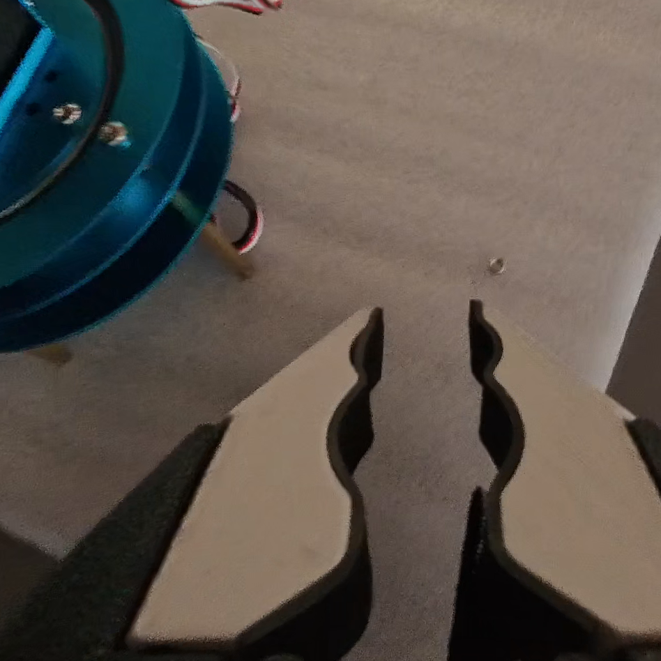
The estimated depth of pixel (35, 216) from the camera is 6 inches.
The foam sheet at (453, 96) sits 8 inches from the camera.
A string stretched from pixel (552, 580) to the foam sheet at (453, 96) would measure 8 inches.
